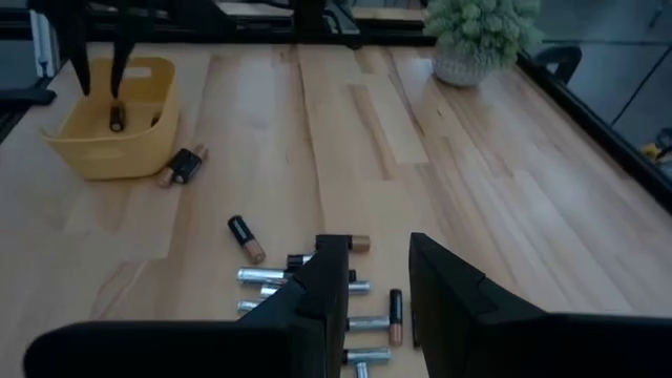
Q1. Looking down from my wrist, is the yellow tray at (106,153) off to my left? Format: JSON
A1. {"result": true}

Q2. Measure how far the Duracell battery at (255,253) is from the gripper's fingertips. Give it in cm. Format: JSON
A2. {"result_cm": 19.9}

Q3. From the fingertips, how would one move along the gripper's axes to arrive at the small dark cylindrical battery at (395,293) in cm? Format: JSON Positive means left and down and forward.
A3. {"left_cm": -3.4, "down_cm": 11.9, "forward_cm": 13.4}

